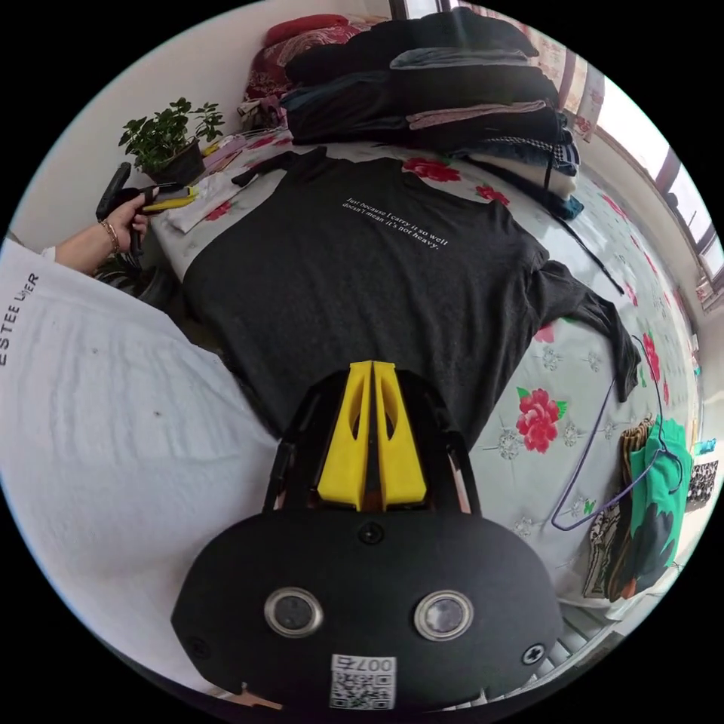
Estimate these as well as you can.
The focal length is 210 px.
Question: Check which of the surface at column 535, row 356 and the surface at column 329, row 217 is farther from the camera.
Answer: The surface at column 329, row 217

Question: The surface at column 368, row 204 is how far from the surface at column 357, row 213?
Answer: 1.3 in

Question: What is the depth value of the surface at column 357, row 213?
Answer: 11.3 in

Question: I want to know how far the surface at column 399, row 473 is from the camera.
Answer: 2.5 in

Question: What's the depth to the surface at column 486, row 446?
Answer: 7.7 in

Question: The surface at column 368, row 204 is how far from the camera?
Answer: 11.5 in

